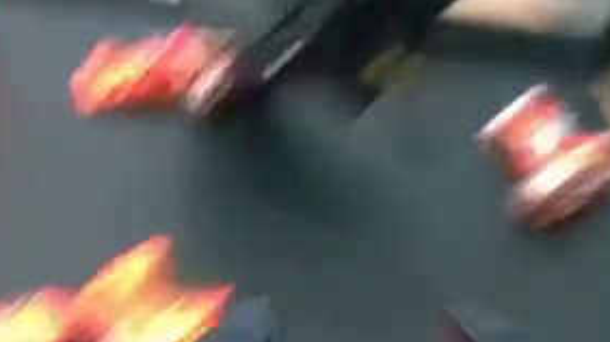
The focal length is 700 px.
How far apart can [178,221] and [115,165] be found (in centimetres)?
6.5

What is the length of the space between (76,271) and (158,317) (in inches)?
3.04

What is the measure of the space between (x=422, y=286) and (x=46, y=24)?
374 millimetres

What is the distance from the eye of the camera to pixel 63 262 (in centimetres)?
36.6

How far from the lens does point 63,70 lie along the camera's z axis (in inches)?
20.53

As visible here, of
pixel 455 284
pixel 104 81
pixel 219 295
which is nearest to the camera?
pixel 219 295

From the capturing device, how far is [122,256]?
0.378 meters

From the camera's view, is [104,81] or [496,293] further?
[104,81]

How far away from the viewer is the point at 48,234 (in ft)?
1.248

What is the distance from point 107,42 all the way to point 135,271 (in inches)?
11.05

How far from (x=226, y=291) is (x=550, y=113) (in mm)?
337

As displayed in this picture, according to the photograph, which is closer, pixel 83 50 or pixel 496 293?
pixel 496 293

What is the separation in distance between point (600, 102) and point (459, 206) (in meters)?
0.255

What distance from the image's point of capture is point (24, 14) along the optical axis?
1.898 feet

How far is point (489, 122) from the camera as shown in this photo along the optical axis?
0.577 metres

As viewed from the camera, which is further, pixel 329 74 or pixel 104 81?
pixel 104 81

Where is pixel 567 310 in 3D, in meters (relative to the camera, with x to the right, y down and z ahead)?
(0.154, 0.082, 0.409)

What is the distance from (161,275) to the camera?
0.367 meters

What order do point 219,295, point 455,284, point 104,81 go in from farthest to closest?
point 104,81 > point 455,284 > point 219,295

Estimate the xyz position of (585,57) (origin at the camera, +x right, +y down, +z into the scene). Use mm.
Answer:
(282, -113, 717)

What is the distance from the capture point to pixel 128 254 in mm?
379

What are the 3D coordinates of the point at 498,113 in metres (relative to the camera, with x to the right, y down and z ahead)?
(0.161, -0.047, 0.591)

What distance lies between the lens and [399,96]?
22.98 inches
